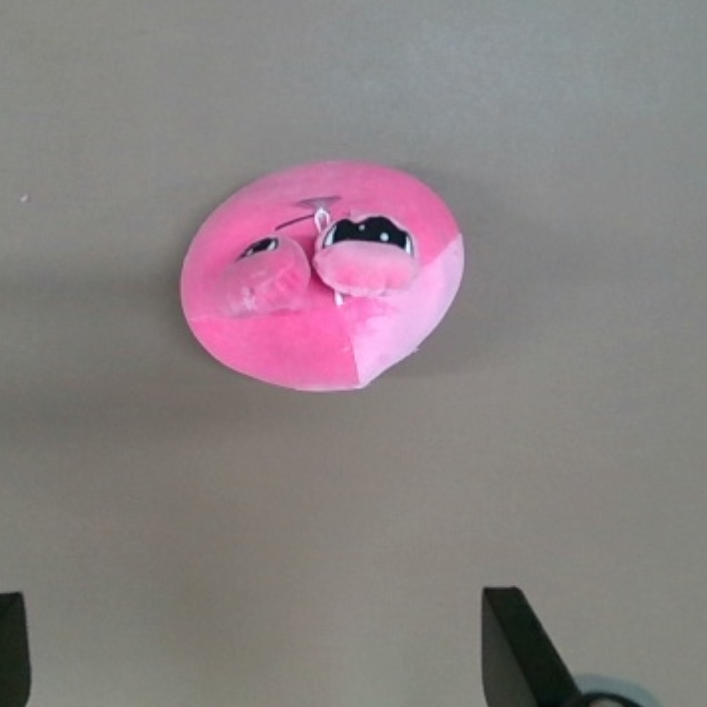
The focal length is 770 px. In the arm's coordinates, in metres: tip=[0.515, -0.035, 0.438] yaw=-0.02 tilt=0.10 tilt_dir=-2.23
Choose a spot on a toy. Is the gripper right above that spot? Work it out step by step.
Toy: at (323, 271)
Spot straight below the gripper: (314, 326)
Error right in the picture ≈ 0.006 m
Error up in the picture ≈ 0.035 m
Picture right, in the arm's axes = (cos(yaw), sin(yaw)) = (cos(-0.02), sin(-0.02)) = (1.000, -0.020)
Picture up, in the arm's axes = (-sin(yaw), cos(yaw)) = (0.020, 1.000)
Move = error right × picture right + error up × picture up = 0.006 × (1.000, -0.020) + 0.035 × (0.020, 1.000) = (0.007, 0.035) m
Target = tip + move = (0.515, -0.035) + (0.007, 0.035) = (0.522, 0.000) m
Length of the move = √(0.007² + 0.035²) = 0.036 m
Lined up (within 0.02 m)? 0.036 ≥ 0.02, so no
